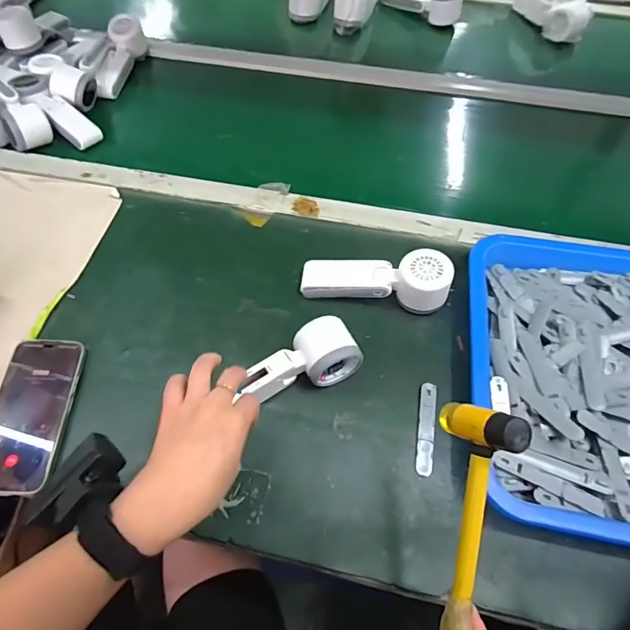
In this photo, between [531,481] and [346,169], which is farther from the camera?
[346,169]

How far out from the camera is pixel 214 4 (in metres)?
1.372

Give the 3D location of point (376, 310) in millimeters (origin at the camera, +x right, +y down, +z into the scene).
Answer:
(71, -4, 550)

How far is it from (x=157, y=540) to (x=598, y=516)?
0.363m

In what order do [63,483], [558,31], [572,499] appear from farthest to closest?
[558,31]
[572,499]
[63,483]

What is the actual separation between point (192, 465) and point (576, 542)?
13.54 inches

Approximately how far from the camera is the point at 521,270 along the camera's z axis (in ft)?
1.856

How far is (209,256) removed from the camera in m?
0.572

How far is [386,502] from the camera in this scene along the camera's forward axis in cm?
43.3

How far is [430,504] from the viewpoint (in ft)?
1.410

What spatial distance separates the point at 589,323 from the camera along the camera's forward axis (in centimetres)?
49.9

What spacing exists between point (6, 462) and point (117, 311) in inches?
7.57

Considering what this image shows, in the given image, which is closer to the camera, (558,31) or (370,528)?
(370,528)

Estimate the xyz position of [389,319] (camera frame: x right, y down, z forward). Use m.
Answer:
(0.086, 0.006, 0.546)

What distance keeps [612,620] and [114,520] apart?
40.3 centimetres

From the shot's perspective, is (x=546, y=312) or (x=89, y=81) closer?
(x=546, y=312)

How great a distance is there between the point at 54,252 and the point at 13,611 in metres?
0.419

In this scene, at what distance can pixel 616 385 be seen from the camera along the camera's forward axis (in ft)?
1.502

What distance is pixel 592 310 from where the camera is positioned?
516 millimetres

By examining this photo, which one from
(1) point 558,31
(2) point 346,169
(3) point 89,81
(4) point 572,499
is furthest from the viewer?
(2) point 346,169

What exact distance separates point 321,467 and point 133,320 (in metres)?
0.270

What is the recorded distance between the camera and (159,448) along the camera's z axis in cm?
32.7

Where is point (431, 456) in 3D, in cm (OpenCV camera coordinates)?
(11.1, 13.8, 45.2)
